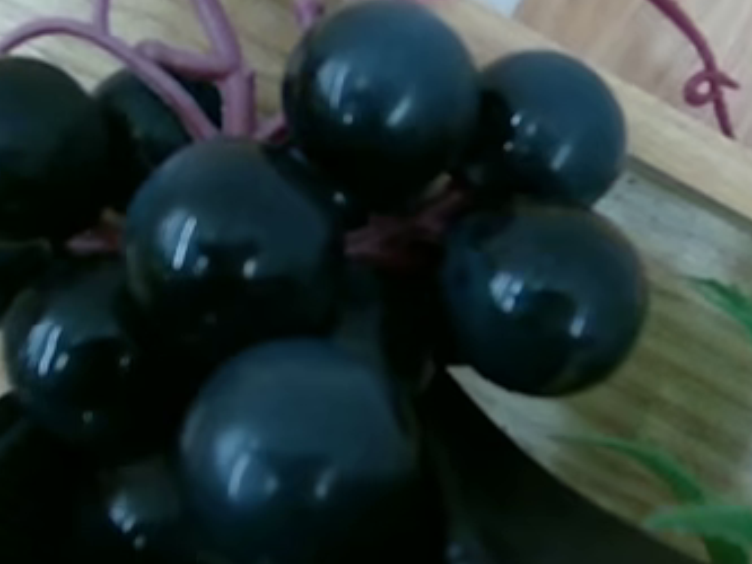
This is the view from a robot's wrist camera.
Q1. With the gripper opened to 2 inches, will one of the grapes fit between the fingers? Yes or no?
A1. yes

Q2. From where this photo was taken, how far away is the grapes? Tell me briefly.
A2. Its depth is about 3.0 inches.

